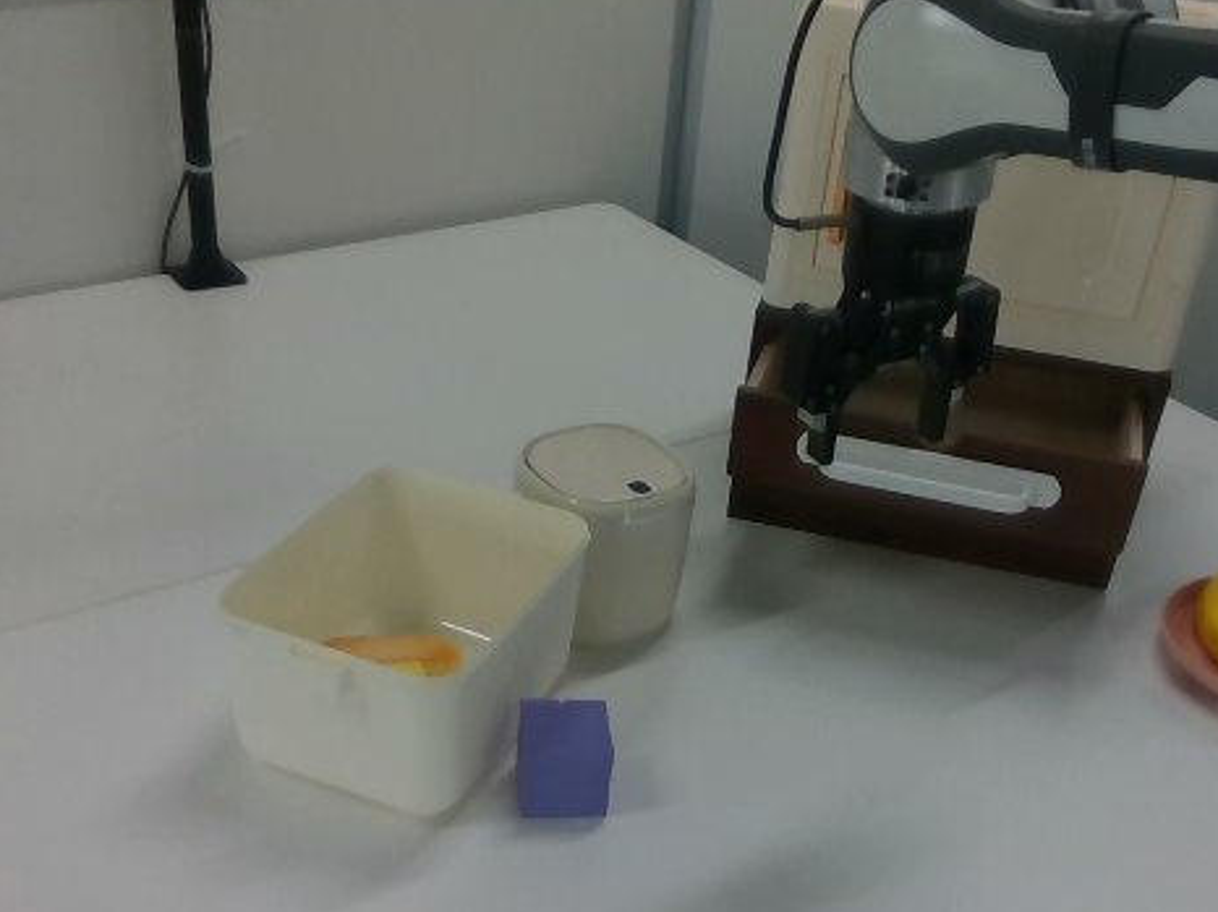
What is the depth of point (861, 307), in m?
0.942
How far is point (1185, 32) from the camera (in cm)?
66.5
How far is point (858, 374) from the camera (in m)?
0.959
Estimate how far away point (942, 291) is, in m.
0.929
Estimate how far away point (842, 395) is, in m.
0.968
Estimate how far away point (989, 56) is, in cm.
71.6
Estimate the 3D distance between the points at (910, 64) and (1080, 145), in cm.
9.1
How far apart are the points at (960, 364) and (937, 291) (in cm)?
9.6
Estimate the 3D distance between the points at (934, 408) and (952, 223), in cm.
14.7
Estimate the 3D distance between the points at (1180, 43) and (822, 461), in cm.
38.0
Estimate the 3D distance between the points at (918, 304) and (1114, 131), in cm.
27.6
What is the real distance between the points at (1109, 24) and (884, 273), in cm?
25.5
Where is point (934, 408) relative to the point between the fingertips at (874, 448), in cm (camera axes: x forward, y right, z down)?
0.5, 3.9, -2.6
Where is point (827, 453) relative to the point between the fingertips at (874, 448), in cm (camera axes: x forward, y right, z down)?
-3.2, -3.4, 0.6
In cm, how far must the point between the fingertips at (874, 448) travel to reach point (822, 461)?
4.7
